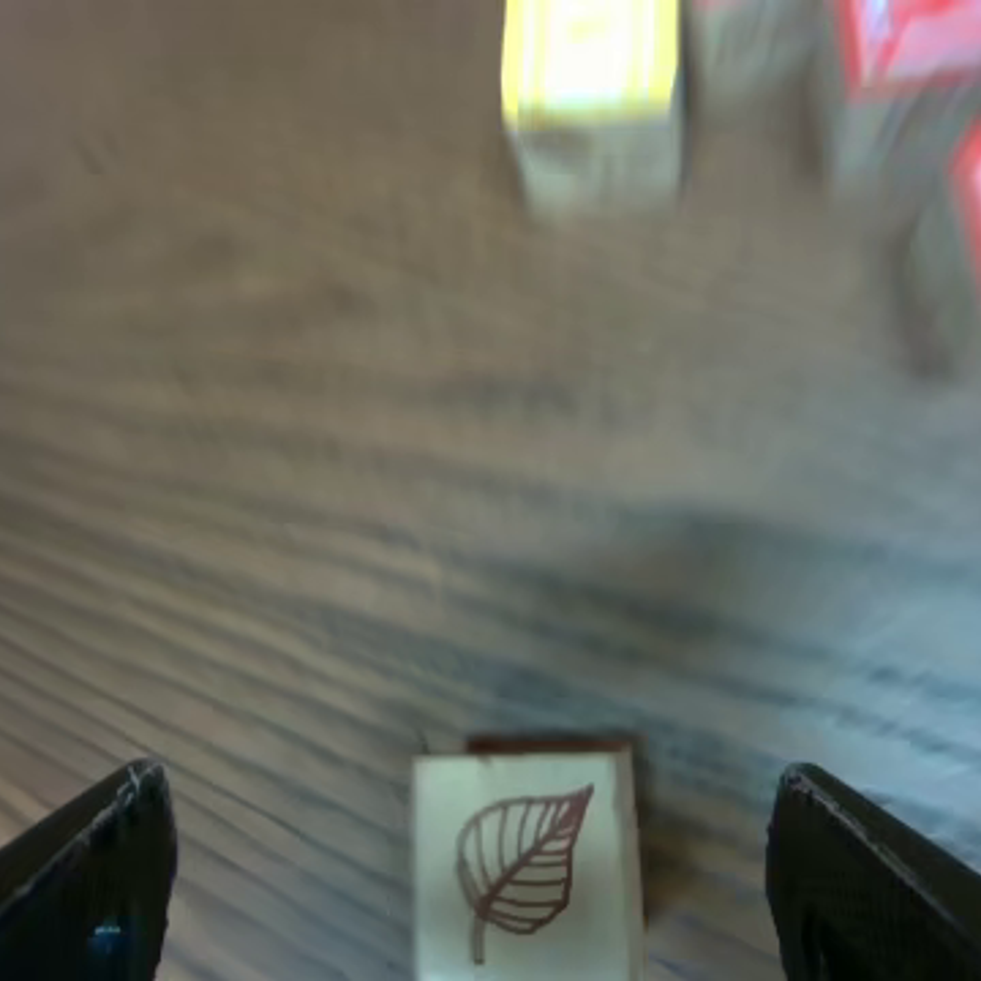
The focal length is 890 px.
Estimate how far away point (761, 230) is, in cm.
16.7
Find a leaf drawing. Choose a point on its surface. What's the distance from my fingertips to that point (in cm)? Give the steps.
Where the fingertips would meet: at (464, 811), depth: about 9.5 cm
Leaf drawing: at (519, 832), depth: about 12.2 cm
Ahead = object depth - fingertip depth = 12.2 - 9.5 = 2.7 cm
Right of the fingertips: about 0.7 cm
Down from the fingertips: about 1.3 cm
Total distance = sqrt(ahead^2 + right^2 + down^2) = sqrt(2.7^2 + 0.7^2 + 1.3^2) = 3.1 cm
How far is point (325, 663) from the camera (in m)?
0.167
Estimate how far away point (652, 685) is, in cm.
15.2
